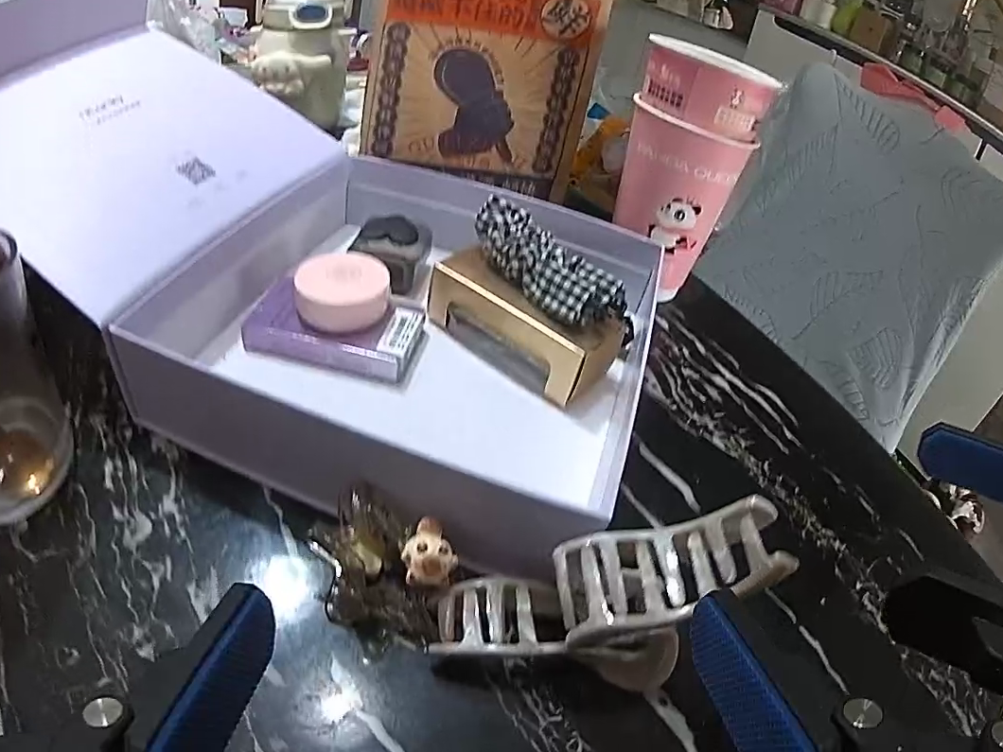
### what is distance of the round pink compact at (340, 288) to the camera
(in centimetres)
27.9 cm

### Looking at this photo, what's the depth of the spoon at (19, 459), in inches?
7.3 in

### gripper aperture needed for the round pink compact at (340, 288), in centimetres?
4.8 cm

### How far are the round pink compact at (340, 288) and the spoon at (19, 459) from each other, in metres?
0.174 m

